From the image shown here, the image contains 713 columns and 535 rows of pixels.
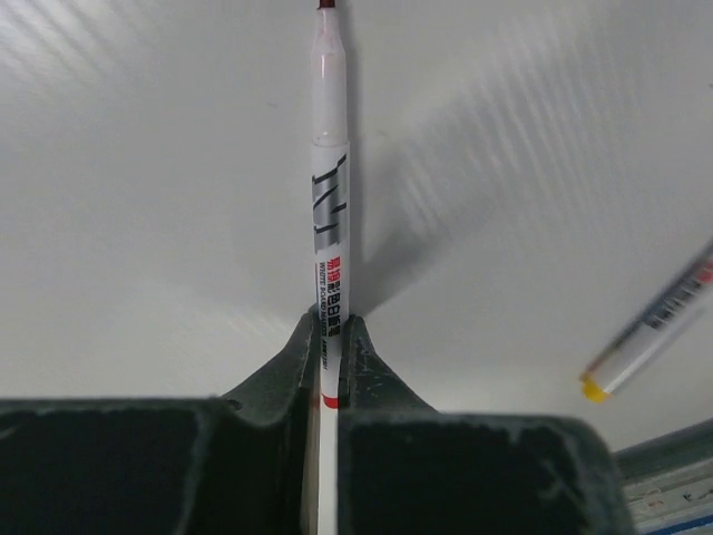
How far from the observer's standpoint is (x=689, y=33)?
102mm

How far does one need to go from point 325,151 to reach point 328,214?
1.7cm

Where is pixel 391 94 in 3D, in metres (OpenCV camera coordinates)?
(0.009, -0.043, 0.106)

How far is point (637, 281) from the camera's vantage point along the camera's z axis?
14.5 centimetres

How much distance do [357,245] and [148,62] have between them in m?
0.070

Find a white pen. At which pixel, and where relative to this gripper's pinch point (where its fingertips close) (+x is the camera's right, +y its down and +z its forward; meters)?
(329, 167), offset (-0.008, -0.044, -0.040)

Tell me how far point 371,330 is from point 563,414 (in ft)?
0.324

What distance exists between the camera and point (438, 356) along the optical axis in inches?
6.31

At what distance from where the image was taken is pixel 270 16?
3.76 inches

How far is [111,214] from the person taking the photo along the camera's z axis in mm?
121

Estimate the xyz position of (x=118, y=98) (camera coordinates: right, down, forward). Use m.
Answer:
(-0.057, -0.041, 0.104)

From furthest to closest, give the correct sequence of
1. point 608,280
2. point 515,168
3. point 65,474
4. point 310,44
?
point 608,280 > point 515,168 > point 310,44 > point 65,474

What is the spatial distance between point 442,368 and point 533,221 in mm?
65

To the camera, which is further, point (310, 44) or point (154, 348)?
point (154, 348)

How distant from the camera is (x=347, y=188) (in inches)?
4.50

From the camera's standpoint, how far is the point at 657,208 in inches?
5.07

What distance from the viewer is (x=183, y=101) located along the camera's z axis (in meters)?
0.105

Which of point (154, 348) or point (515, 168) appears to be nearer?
point (515, 168)
